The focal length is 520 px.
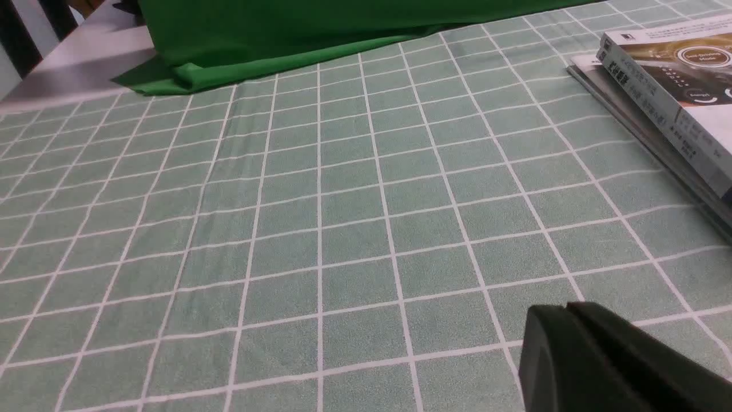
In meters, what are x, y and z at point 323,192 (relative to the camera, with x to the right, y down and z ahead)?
(-0.037, -0.016, 0.425)

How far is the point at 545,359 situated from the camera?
9.8cm

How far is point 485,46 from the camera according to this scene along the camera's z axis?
1.931 ft

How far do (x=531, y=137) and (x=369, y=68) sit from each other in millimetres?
244

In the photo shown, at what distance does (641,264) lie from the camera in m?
0.306

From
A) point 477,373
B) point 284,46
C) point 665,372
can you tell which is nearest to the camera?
point 665,372

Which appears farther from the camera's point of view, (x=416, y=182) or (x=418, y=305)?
(x=416, y=182)

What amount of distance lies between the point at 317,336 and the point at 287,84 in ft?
1.265

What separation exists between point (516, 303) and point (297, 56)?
17.71 inches

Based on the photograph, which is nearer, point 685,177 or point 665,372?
point 665,372

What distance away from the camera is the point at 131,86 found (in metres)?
0.650

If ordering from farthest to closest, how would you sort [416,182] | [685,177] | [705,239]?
[416,182], [685,177], [705,239]

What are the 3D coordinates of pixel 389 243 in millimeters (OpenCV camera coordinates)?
(15, 22, 362)

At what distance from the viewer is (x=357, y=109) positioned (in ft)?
1.737

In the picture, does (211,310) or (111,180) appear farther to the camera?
(111,180)

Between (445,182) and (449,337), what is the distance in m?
0.148

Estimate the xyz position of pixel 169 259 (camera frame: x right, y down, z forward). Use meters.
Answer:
(-0.148, 0.035, 0.385)

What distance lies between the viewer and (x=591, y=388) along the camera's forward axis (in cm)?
8.5

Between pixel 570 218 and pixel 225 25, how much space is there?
18.17 inches

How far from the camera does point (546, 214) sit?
35.5cm

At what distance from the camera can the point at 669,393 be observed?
0.240ft

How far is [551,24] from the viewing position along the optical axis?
59.7 cm

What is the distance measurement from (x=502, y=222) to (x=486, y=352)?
108 mm
